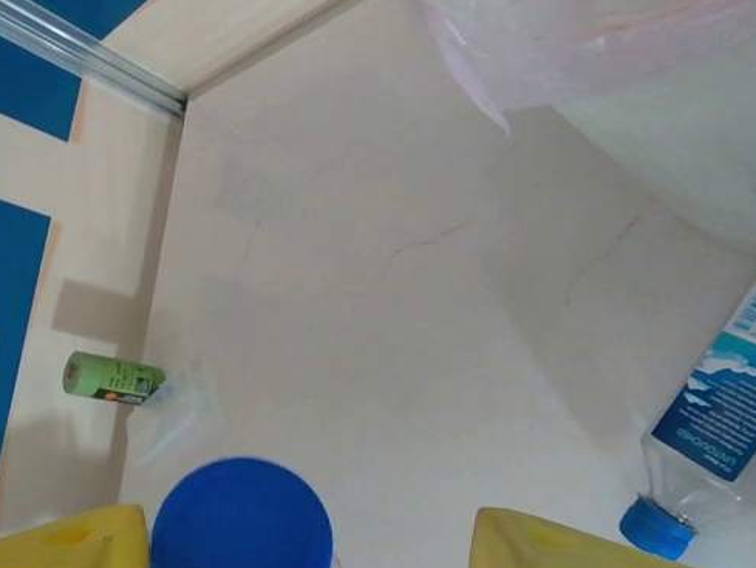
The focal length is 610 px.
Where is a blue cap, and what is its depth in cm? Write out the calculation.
Location: (240, 542)
Edge pixels: (150, 564), (330, 564)
Apparent size = 330 − 150 = 180 px
Real size ≈ 2.8 cm
Depth = focal length × real size / apparent size = 610 × 2.8 / 180 = 9.5 cm
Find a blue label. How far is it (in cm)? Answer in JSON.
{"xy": [742, 384], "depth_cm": 28.1}
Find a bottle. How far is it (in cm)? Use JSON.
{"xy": [722, 446], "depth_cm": 28.1}
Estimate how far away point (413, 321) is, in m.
0.493
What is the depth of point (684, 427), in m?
0.293
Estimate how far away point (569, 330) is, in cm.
40.1
